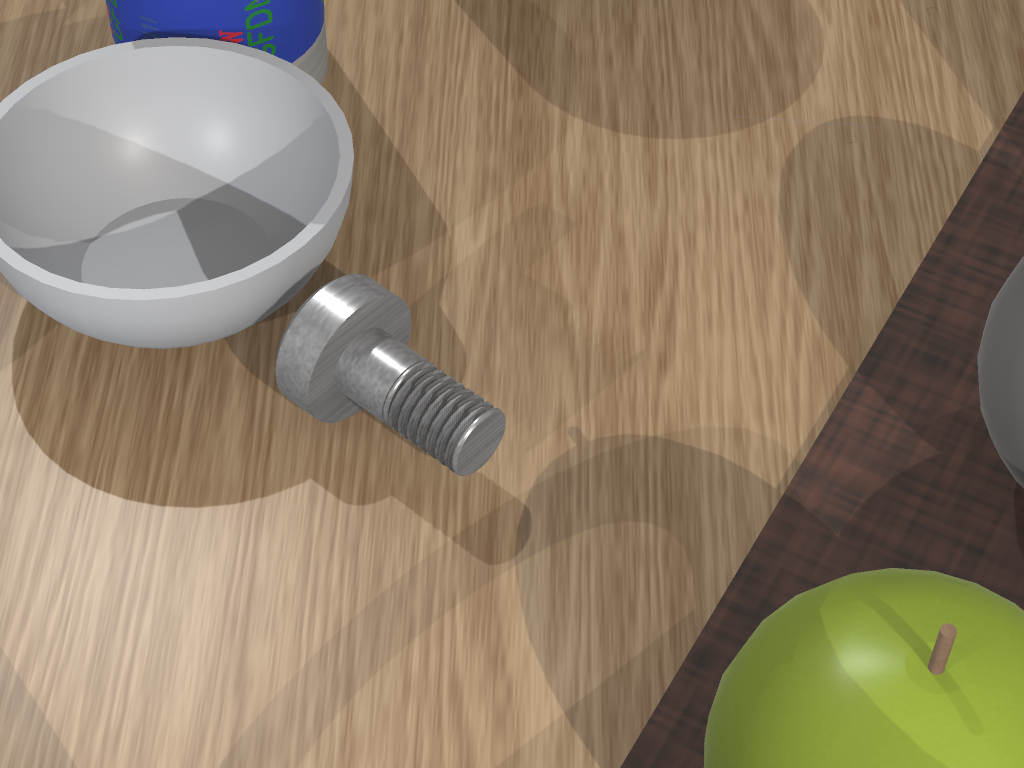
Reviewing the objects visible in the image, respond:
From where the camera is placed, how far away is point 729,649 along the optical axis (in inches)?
14.07

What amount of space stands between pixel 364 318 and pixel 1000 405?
126 millimetres

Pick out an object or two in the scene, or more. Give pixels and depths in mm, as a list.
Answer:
- bowl [169,189]: 434 mm

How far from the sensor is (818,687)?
0.287 metres

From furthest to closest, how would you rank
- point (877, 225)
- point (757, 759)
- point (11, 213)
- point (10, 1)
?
point (10, 1) > point (877, 225) > point (11, 213) > point (757, 759)

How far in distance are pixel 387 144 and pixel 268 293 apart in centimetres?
8.3

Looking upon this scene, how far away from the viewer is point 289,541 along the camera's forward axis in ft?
1.230

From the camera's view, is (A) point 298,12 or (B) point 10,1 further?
(B) point 10,1

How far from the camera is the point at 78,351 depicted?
16.05 inches

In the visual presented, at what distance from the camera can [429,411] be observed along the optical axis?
0.371m

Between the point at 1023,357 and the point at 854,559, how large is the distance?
0.178ft

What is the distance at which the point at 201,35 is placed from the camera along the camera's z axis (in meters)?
0.432

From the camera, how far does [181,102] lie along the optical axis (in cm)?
43.0

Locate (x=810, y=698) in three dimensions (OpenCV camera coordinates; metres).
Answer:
(0.046, 0.048, 0.286)

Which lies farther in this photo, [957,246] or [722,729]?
[957,246]

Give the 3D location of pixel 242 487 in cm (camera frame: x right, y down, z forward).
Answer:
(-5.5, 2.1, 38.4)

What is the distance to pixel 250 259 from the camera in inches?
16.58
